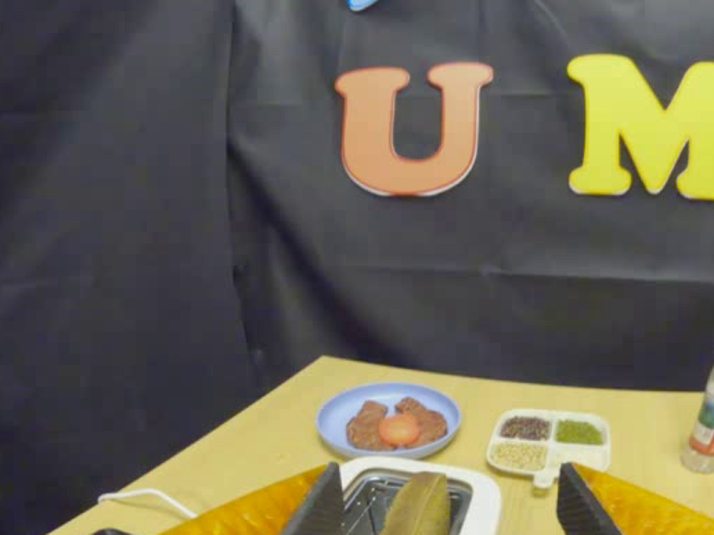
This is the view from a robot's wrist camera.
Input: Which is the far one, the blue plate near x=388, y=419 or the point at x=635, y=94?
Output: I think the point at x=635, y=94.
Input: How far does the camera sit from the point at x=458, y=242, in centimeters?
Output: Maybe 83.8 cm.
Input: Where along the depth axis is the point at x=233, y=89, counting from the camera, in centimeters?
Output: The camera is 88.9 cm from the point at x=233, y=89.
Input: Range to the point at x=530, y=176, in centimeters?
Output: It's roughly 77.3 cm from the lens.
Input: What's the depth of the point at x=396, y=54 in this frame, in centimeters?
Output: It's roughly 84.3 cm from the lens.
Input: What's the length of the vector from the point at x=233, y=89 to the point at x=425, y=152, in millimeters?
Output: Looks like 464 mm.
